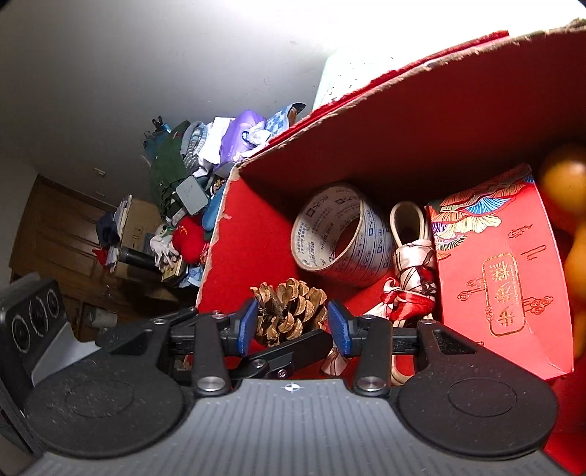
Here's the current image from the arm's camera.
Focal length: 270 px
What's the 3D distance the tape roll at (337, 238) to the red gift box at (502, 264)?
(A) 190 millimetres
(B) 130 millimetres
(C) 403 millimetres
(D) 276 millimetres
(A) 190 millimetres
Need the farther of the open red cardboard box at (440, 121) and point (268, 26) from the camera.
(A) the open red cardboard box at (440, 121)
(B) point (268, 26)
(B) point (268, 26)
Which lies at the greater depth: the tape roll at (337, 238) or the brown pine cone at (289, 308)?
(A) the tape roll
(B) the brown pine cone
(A) the tape roll
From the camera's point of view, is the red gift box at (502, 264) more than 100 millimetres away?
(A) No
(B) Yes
(B) Yes
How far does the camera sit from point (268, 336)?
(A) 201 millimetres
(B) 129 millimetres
(B) 129 millimetres
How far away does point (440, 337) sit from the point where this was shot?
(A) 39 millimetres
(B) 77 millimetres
(B) 77 millimetres
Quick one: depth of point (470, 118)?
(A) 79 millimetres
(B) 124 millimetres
(B) 124 millimetres
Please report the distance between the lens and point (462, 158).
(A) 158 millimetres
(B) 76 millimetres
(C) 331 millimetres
(A) 158 millimetres
